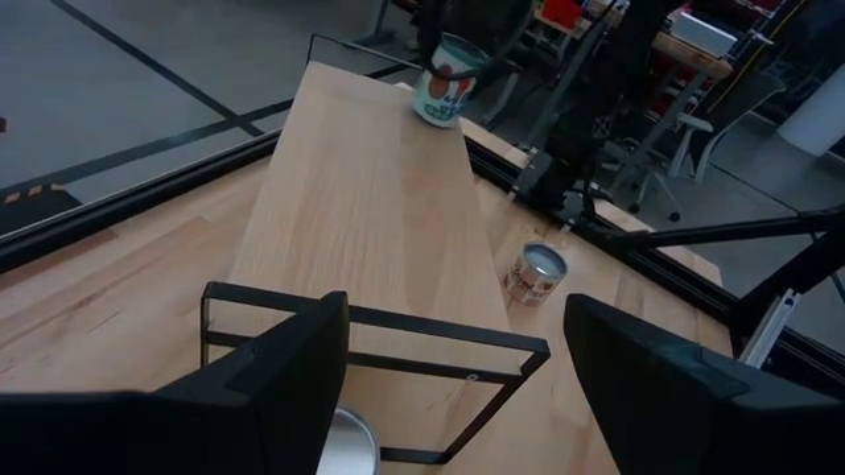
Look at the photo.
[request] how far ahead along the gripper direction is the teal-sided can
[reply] 41.6 cm
